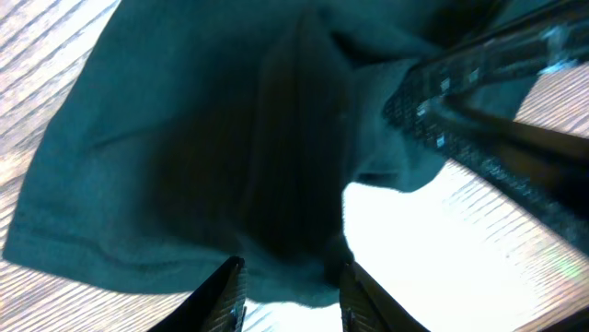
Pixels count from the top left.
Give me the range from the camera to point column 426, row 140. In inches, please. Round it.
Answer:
4 inches
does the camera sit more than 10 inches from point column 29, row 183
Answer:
No
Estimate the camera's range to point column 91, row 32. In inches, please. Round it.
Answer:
6 inches
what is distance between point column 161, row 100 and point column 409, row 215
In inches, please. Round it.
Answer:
7 inches
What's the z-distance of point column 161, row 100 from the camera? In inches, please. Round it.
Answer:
6 inches
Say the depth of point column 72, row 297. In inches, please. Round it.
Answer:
8 inches
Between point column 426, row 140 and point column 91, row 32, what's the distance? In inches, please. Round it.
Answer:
6 inches
